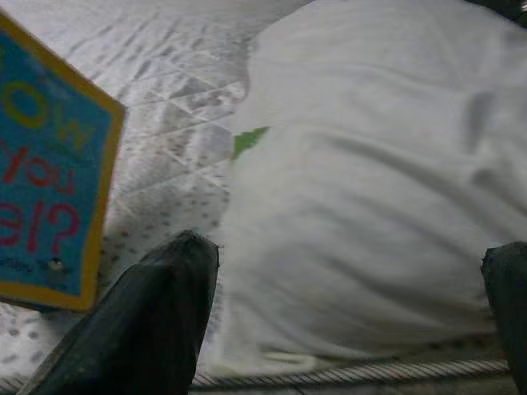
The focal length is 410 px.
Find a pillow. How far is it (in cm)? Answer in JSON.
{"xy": [434, 137], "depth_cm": 23.1}
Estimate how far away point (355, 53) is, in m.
0.310
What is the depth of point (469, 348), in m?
0.271
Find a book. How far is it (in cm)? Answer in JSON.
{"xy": [61, 124], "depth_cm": 31.7}
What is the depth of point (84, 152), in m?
0.334
